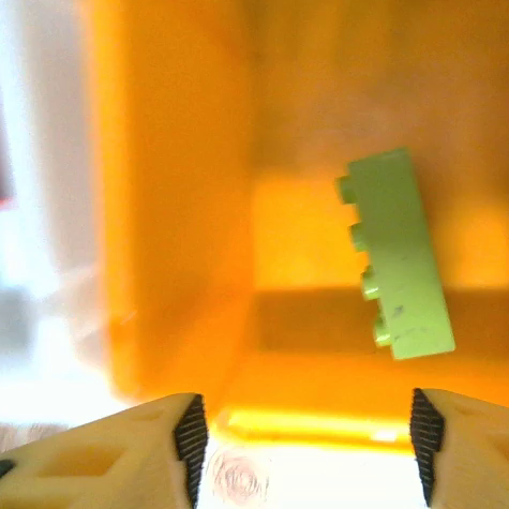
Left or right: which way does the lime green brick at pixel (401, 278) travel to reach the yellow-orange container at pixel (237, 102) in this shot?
left
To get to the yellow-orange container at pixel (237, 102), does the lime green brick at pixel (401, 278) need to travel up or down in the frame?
up
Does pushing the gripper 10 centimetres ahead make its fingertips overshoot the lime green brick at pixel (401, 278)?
yep
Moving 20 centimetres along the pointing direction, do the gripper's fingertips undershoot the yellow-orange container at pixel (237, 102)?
nope
